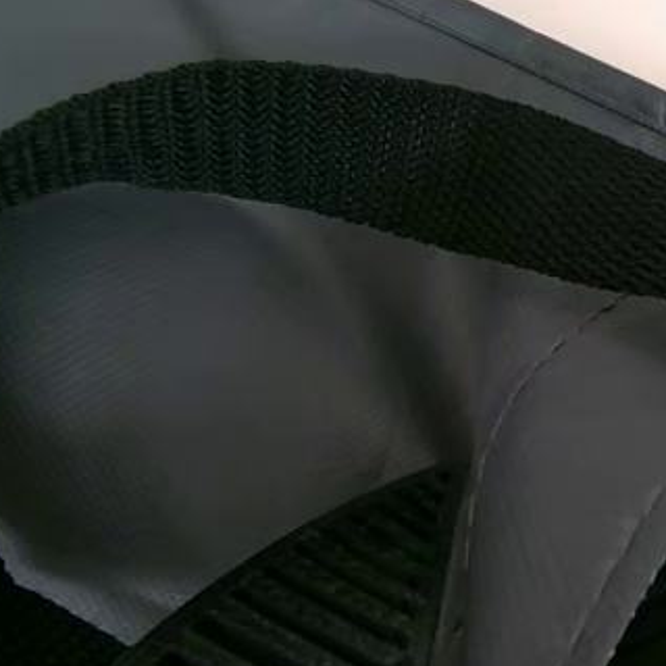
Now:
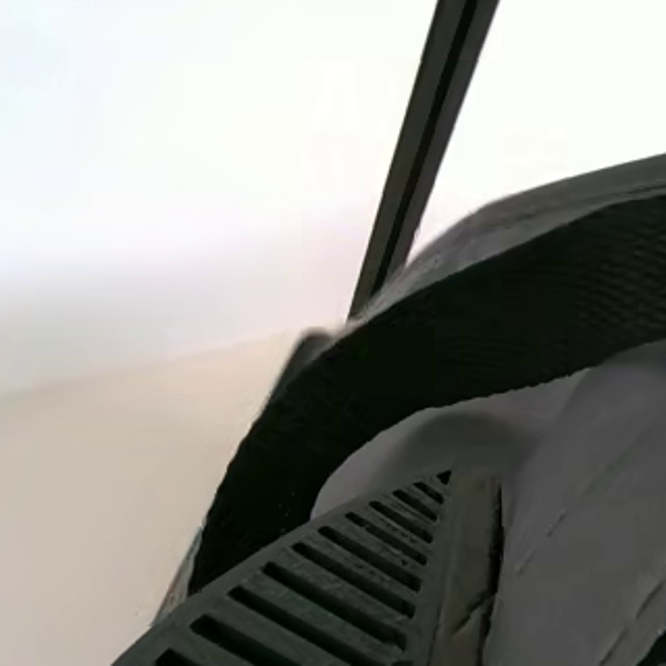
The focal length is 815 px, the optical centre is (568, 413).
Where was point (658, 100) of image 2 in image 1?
out of view
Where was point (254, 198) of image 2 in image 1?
out of view
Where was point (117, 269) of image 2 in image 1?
out of view
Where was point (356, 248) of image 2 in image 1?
out of view
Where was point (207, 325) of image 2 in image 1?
out of view
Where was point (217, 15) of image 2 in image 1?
out of view
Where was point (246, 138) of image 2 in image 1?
out of view
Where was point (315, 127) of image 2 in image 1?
out of view
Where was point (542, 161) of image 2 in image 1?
out of view
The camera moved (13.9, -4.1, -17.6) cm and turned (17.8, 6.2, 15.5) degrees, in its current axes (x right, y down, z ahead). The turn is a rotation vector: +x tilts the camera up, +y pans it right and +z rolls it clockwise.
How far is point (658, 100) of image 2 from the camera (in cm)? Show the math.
Match in image 1: out of view, so can't triangulate
Depth by eye ≈ 67.8 cm
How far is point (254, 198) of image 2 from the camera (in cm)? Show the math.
Match in image 1: out of view, so can't triangulate
Depth by eye ≈ 52.0 cm
